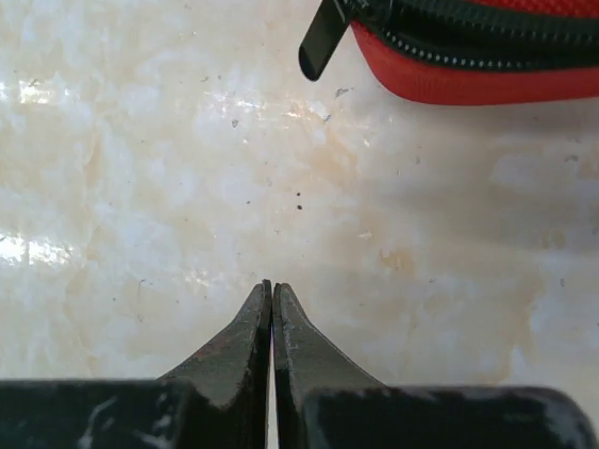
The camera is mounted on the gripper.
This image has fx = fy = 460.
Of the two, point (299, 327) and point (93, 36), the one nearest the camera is point (299, 327).
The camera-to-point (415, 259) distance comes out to 18.8 centimetres.
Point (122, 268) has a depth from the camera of 21.7 centimetres.
